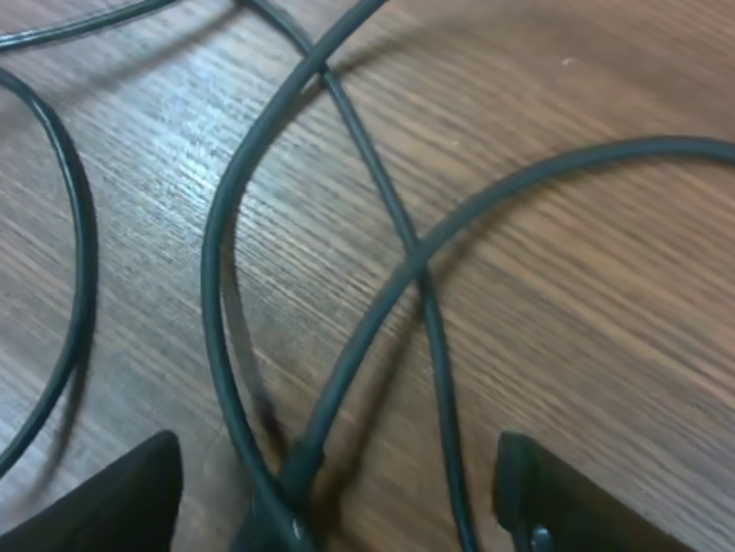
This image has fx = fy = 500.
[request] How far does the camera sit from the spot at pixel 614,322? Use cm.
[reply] 10.9
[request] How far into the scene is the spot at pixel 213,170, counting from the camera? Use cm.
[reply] 11.8
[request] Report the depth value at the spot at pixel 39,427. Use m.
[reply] 0.110
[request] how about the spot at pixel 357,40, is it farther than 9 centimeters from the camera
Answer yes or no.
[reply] yes
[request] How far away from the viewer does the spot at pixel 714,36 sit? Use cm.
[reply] 11.8
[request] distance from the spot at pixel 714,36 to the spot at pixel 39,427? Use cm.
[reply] 18.0
